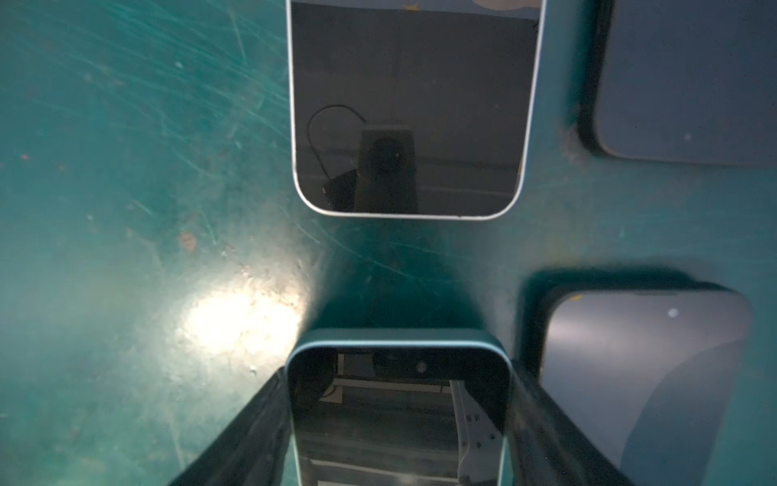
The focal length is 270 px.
The distance separating the silver phone from the fingertips is eighty-six millimetres.
